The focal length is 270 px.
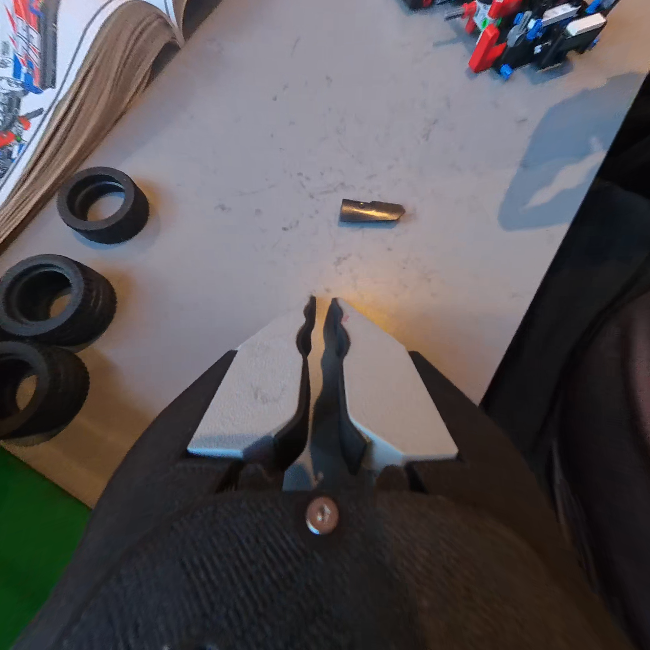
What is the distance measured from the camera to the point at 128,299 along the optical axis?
0.501 feet

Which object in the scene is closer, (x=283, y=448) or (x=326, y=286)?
(x=283, y=448)

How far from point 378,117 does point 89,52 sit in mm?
174

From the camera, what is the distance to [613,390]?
203 millimetres

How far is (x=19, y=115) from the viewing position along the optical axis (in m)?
0.15

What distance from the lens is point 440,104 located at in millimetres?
193

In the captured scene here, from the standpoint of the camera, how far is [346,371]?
3.42 inches

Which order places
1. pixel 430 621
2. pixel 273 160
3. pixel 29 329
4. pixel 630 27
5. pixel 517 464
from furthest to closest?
pixel 630 27
pixel 273 160
pixel 29 329
pixel 517 464
pixel 430 621

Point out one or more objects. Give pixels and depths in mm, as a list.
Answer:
- open instruction book [52, 88]: 154 mm
- black chair [598, 351]: 225 mm
- pale table [281, 123]: 185 mm

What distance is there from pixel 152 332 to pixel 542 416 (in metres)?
0.30

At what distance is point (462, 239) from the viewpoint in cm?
16.8

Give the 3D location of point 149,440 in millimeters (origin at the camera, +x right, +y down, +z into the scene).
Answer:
(-43, 28, 67)

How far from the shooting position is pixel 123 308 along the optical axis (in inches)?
5.95

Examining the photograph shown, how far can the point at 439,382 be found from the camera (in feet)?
0.27

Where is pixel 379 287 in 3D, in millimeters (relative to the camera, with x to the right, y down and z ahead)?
(32, -22, 159)

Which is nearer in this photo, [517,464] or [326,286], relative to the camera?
[517,464]

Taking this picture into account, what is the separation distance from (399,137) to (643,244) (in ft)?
0.88

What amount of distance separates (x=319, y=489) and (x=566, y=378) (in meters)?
0.24
